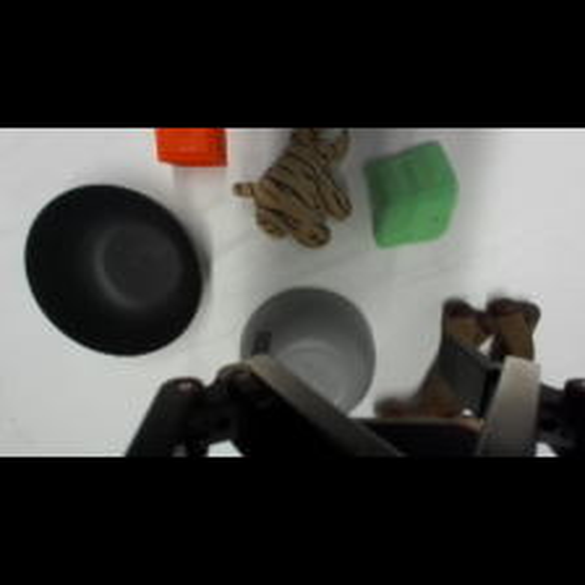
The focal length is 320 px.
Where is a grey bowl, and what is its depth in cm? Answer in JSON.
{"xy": [309, 343], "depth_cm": 34.5}
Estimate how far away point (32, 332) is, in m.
0.401
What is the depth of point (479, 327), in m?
0.381
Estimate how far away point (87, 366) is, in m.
0.414
